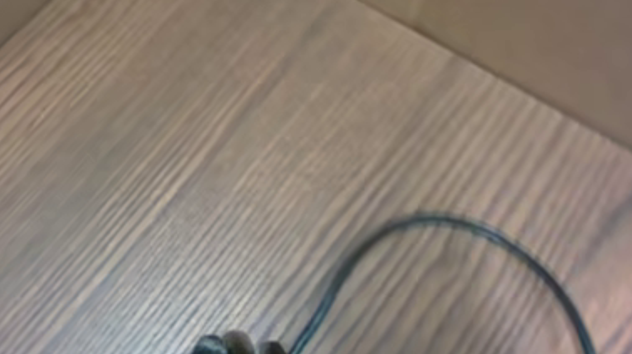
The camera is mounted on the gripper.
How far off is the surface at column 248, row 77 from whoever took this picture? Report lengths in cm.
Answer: around 34.1 centimetres
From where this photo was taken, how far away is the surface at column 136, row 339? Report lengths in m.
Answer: around 0.284 metres
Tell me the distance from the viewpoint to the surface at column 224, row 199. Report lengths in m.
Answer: around 0.313 metres
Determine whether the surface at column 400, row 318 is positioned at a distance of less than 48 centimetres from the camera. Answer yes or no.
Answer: yes
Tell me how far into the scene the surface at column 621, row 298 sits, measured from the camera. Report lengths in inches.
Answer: around 11.8 inches
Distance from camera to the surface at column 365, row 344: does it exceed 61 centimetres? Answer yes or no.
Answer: no
